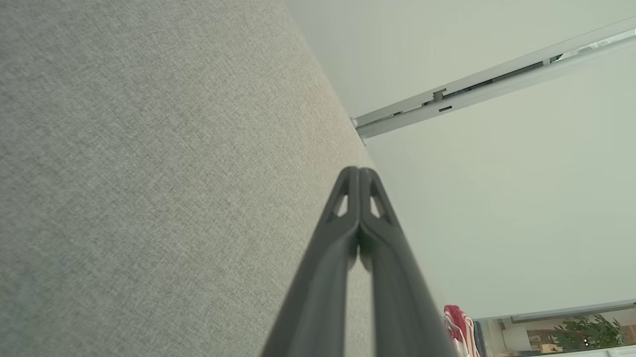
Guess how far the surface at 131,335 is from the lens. 0.158 meters
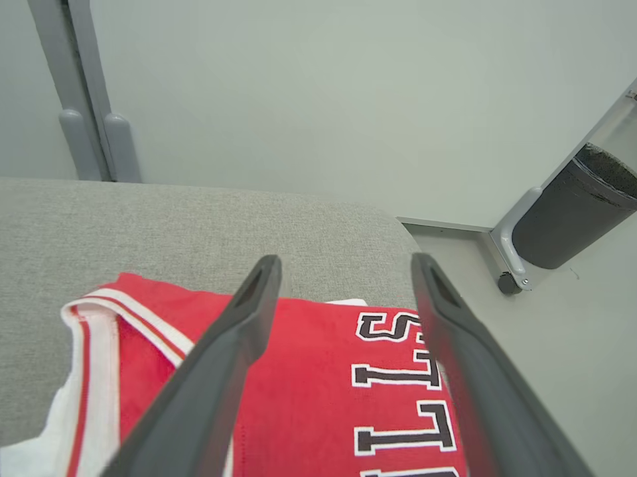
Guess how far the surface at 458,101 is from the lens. 0.665 meters
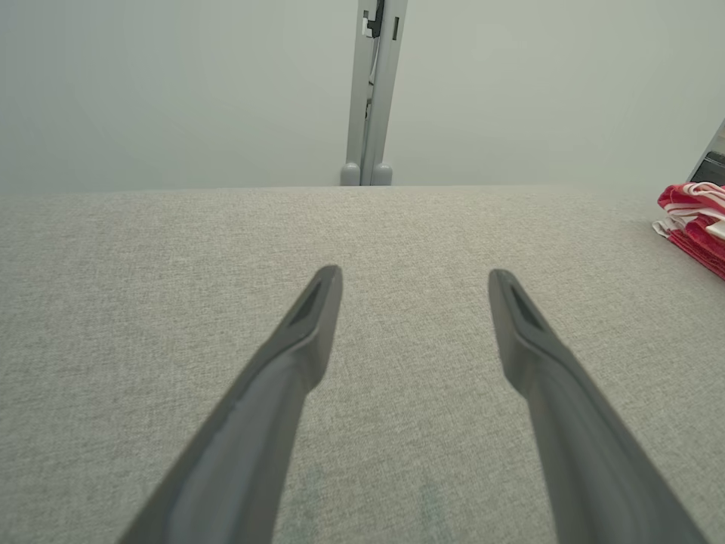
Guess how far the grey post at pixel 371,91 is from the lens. 0.665 meters
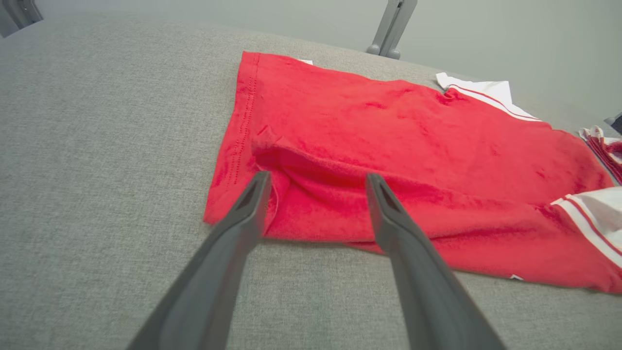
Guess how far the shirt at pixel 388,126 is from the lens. 0.248 meters
